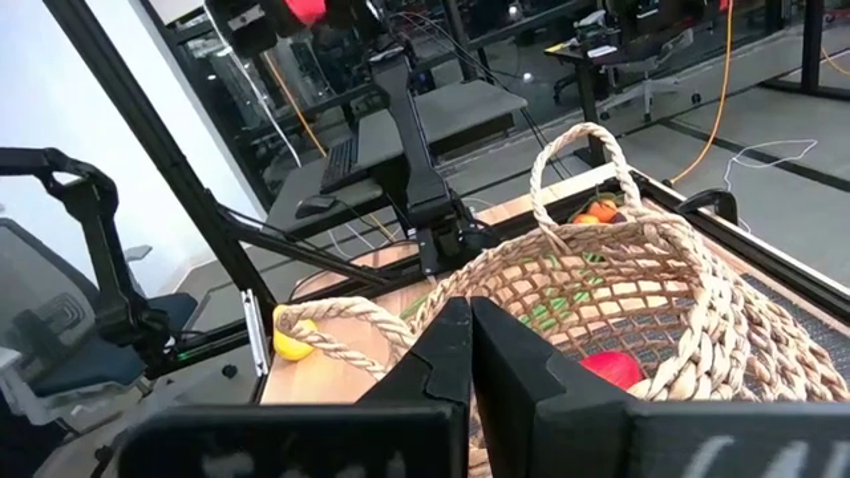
### Tell me the sideways distance I'd have to cover to line up with the basket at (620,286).
right by 18.8 centimeters

### What's the approach distance from the fingertips to the basket?
31.8 centimeters

